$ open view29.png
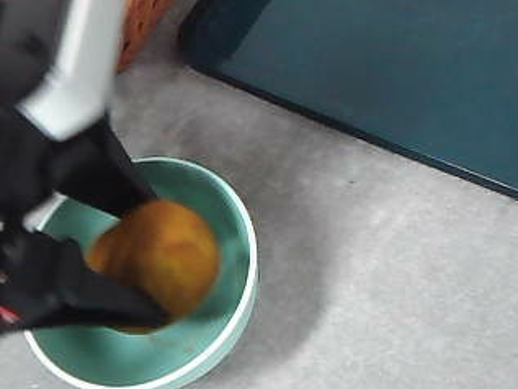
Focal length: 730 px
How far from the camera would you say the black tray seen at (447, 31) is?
16.8 inches
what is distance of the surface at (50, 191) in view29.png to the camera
10.6 inches
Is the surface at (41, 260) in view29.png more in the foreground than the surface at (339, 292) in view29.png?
Yes
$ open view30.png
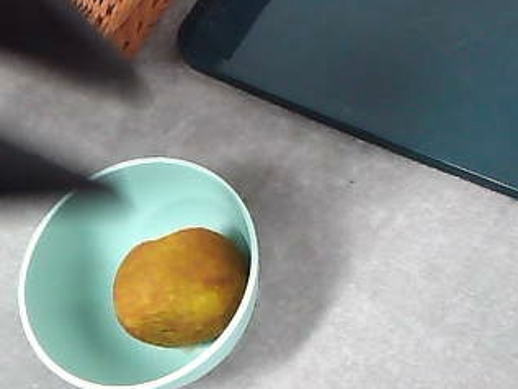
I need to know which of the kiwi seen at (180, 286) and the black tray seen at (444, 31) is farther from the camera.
The black tray
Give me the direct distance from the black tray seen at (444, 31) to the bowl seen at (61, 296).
10.0 inches
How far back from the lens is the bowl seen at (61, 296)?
14.7 inches
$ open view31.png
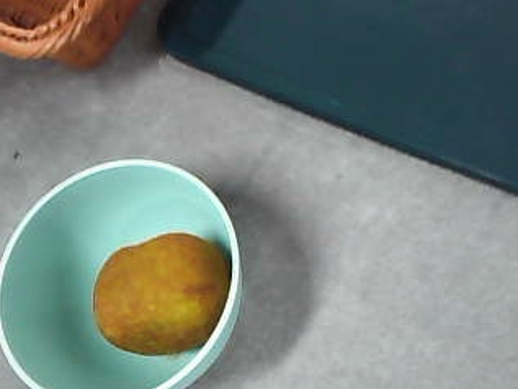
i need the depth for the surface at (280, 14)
17.0 inches
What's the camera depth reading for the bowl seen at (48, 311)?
14.2 inches
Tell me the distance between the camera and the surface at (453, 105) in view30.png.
15.9 inches
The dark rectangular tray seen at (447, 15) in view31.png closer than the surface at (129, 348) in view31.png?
No
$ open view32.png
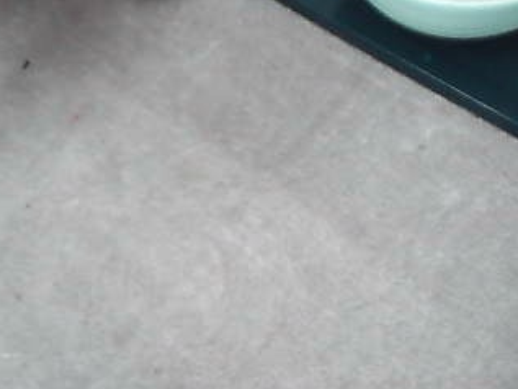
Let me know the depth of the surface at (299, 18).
14.1 inches
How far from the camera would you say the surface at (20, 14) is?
15.0 inches
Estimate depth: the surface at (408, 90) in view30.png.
16.3 inches
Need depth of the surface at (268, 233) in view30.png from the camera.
15.6 inches
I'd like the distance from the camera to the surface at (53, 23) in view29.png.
8.7 inches
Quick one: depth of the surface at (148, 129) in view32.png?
13.6 inches
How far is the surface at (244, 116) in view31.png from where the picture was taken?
16.2 inches
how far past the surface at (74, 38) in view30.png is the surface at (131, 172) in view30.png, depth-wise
4.8 inches
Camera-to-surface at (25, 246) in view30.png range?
16.9 inches
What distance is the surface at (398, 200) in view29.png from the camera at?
15.3 inches
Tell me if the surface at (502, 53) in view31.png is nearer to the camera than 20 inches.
Yes
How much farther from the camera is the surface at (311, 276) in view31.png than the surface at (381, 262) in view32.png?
2.2 inches
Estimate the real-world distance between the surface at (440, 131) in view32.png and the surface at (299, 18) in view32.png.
3.4 inches
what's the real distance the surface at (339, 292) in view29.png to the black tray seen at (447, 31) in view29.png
6.3 inches
